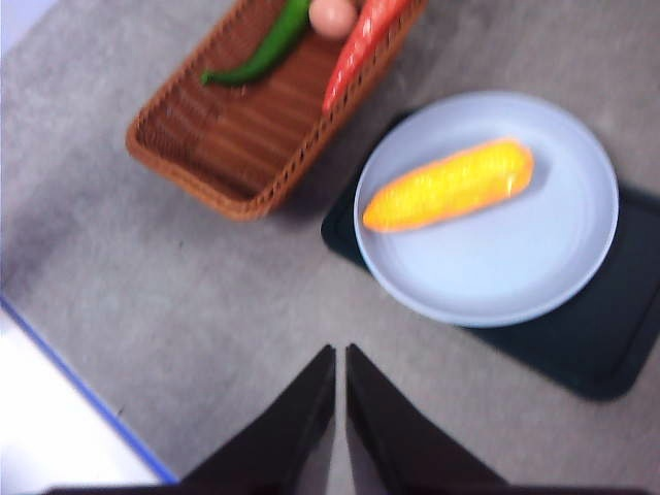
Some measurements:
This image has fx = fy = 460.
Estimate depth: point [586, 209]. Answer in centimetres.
36.1
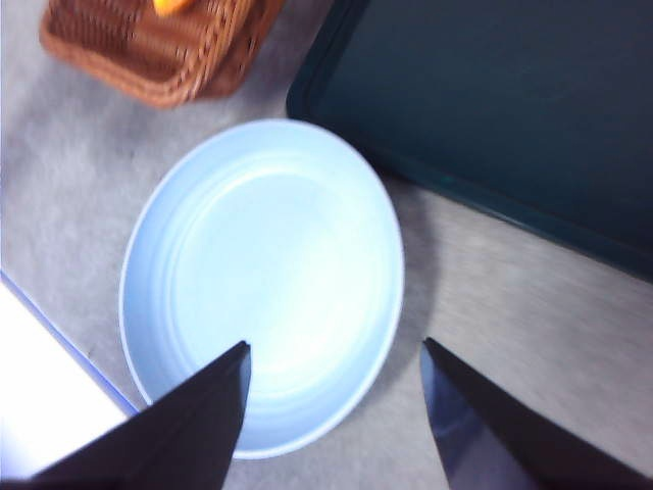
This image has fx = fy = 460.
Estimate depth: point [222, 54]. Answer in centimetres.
27.7
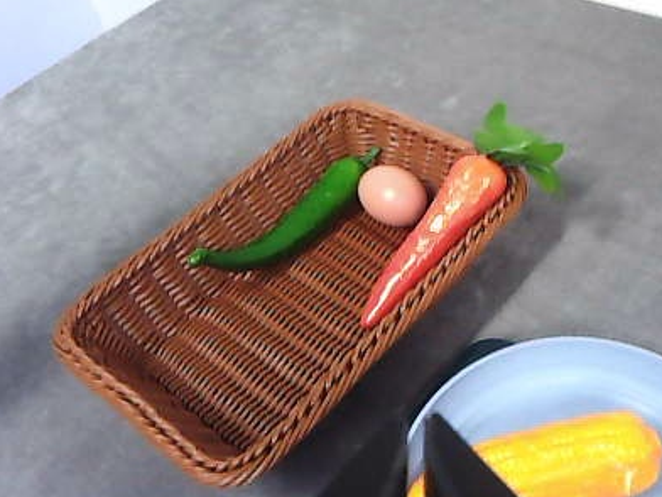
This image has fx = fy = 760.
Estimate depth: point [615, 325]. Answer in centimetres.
48.8
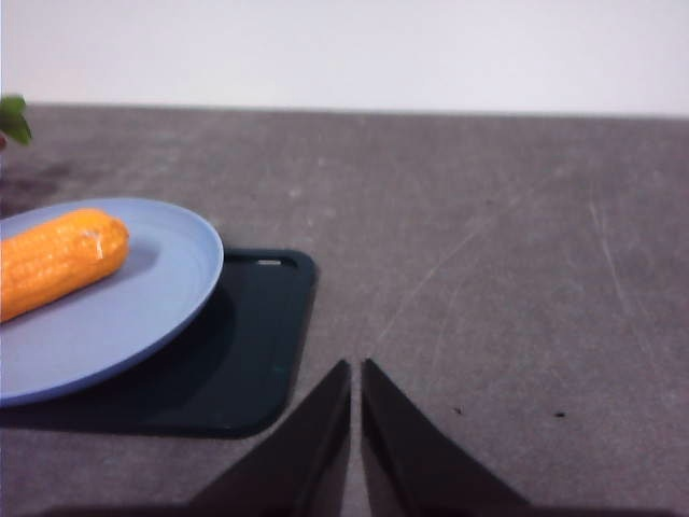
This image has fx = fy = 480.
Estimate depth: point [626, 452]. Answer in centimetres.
23.7
